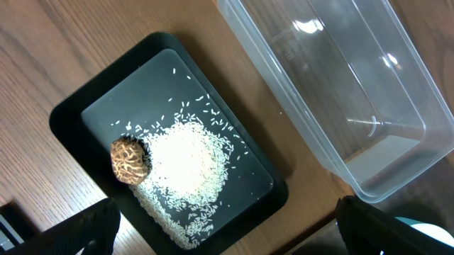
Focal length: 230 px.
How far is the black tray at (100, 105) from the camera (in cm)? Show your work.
Physical span ≈ 28.5 cm
Edges: (103, 71), (234, 241)
Apparent span = √((234 − 103)² + (241 − 71)²) = 215 px
Depth = focal length × physical span ÷ apparent span = 230 × 28.5 ÷ 215 = 30.5 cm
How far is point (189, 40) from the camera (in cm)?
31.5
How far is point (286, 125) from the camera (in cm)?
33.3
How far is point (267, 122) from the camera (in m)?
0.33
